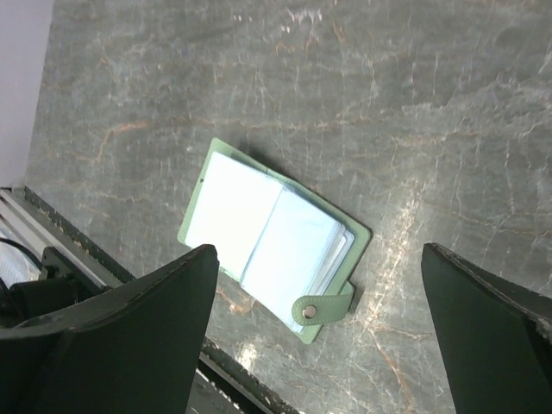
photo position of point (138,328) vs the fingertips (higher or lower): lower
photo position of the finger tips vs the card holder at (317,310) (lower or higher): higher
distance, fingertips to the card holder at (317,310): 4.5 in
